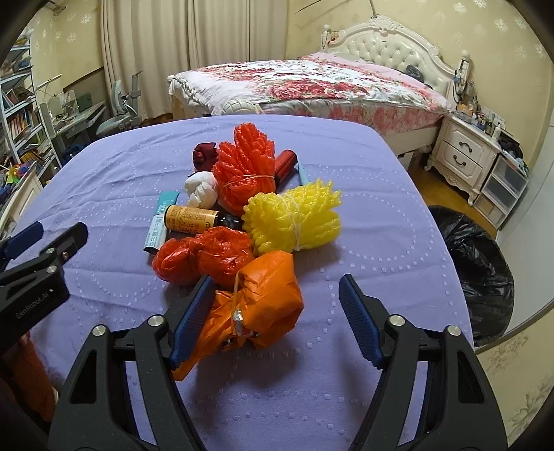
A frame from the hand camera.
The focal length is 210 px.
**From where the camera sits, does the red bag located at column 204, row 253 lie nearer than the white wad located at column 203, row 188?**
Yes.

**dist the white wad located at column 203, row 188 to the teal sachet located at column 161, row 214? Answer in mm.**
The distance is about 54 millimetres.

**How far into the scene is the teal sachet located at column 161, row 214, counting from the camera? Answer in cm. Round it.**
Somewhere near 19 centimetres.

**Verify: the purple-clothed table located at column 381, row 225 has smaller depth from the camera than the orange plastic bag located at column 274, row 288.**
No.

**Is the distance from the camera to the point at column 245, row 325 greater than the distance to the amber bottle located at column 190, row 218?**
No.

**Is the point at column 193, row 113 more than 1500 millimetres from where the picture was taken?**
No.

